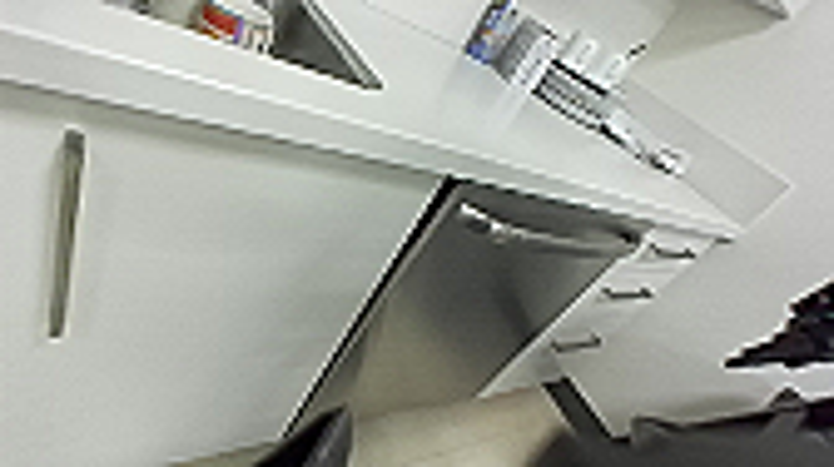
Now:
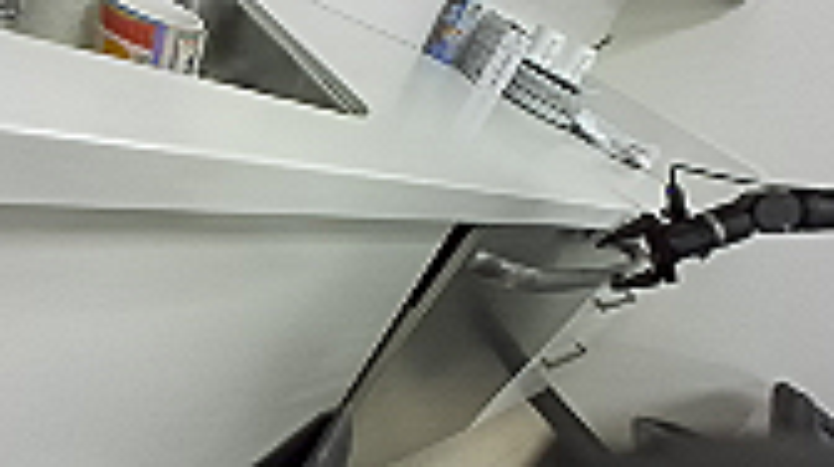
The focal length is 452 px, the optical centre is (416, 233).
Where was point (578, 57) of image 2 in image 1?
[609, 62]
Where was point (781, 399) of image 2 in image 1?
[780, 401]
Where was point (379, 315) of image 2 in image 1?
[380, 253]
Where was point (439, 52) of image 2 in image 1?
[478, 52]
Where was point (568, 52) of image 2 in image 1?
[601, 57]
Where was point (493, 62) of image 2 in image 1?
[523, 63]
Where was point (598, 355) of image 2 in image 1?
[611, 347]
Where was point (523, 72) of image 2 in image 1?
[553, 73]
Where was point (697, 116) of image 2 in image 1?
[731, 125]
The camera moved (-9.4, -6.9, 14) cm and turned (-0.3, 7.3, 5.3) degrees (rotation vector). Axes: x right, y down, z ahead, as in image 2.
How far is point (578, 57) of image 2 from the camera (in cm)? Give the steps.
In image 1: (609, 62)
Lens distortion: small
Without the rotation = (609, 62) rotated by (0.3, -7.3, -5.3) degrees = (529, 53)
Parallax in x = 529 - 578 = -49 px
Pixels from centre = 529 - 416 = 113 px
Depth = (focal length · move right - pixels from centre · move ahead) / parallax = (452 · (-9.4) - 113 · 14) / (-49) = (-4248.8 - 1582) / (-49) = -5830.8 / (-49) = 119.0 cm
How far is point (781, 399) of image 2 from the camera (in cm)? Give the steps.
In image 1: (780, 401)
Lens distortion: small
Without the rotation = (780, 401) rotated by (0.3, -7.3, -5.3) degrees = (705, 355)
Parallax in x = 705 - 781 = -76 px
Pixels from centre = 705 - 416 = 289 px
Depth = (focal length · move right - pixels from centre · move ahead) / parallax = (452 · (-9.4) - 289 · 14) / (-76) = (-4248.8 - 4046) / (-76) = -8294.8 / (-76) = 109.1 cm
